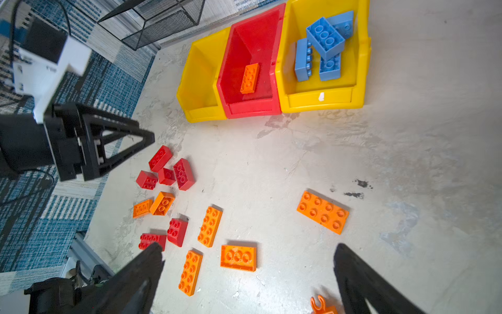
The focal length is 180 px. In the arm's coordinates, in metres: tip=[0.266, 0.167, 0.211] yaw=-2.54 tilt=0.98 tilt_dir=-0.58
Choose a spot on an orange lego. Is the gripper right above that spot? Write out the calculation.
Orange lego: at (325, 213)
Going straight down, the gripper lands at: (315, 242)
Gap right in the image ≈ 0.021 m
Gap up in the image ≈ 0.035 m
Image right, in the arm's axes = (cos(yaw), sin(yaw)) = (cos(-2.54), sin(-2.54)) = (-0.824, -0.566)
Image up, in the arm's axes = (-sin(yaw), cos(yaw)) = (0.566, -0.824)
Move = gap right × image right + gap up × image up = 0.021 × (-0.824, -0.566) + 0.035 × (0.566, -0.824) = (0.003, -0.041) m
Target = tip + move = (0.266, 0.167) + (0.003, -0.041) = (0.269, 0.126) m
Length of the move = √(0.003² + (-0.041)²) = 0.041 m
Lined up (within 0.02 m)? 0.041 ≥ 0.02, so no
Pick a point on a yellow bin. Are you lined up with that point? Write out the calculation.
Yellow bin: at (302, 96)
Going straight down, the gripper lands at: (315, 242)
Gap right in the image ≈ 0.021 m, after correcting for the viewing angle (in raw pixels, the point is left of the landing spot)
Gap up in the image ≈ 0.197 m
Image right, in the arm's axes = (cos(yaw), sin(yaw)) = (cos(-2.54), sin(-2.54)) = (-0.824, -0.566)
Image up, in the arm's axes = (-sin(yaw), cos(yaw)) = (0.566, -0.824)
Move = gap right × image right + gap up × image up = 0.021 × (-0.824, -0.566) + 0.197 × (0.566, -0.824) = (0.094, -0.174) m
Target = tip + move = (0.266, 0.167) + (0.094, -0.174) = (0.360, -0.007) m
Length of the move = √(0.094² + (-0.174)²) = 0.198 m
Lined up (within 0.02 m)? 0.198 ≥ 0.02, so no
